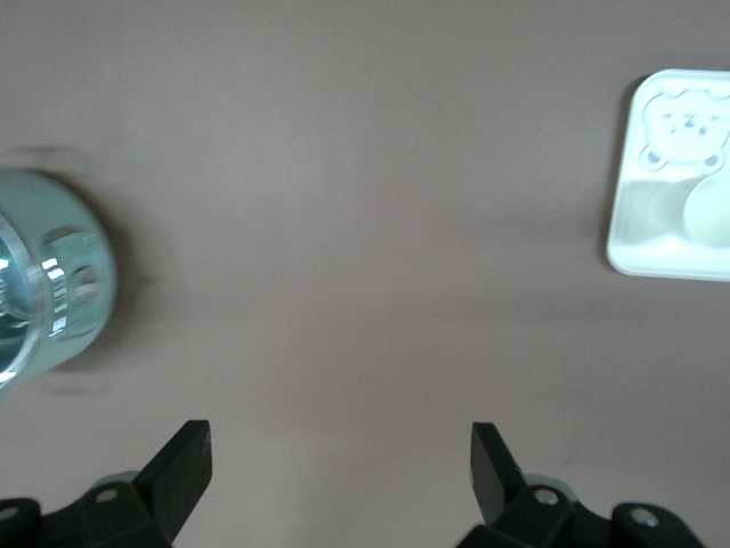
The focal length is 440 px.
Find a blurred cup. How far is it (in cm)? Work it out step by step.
Position in the image: (710, 211)
Edges: (706, 178), (706, 244)
Apparent span = 244 − 178 = 66 px
Actual span ≈ 7.1 cm
Distance from the camera = focal length × actual span ÷ apparent span = 440 × 7.1 ÷ 66 = 47.3 cm
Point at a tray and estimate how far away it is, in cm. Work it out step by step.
Position in the image: (666, 216)
Edges: (667, 70), (667, 276)
Apparent span = 276 − 70 = 206 px
Actual span ≈ 22.6 cm
Distance from the camera = focal length × actual span ÷ apparent span = 440 × 22.6 ÷ 206 = 48.3 cm
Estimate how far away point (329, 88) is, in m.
0.498
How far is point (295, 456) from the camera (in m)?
0.598
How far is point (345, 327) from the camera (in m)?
0.556
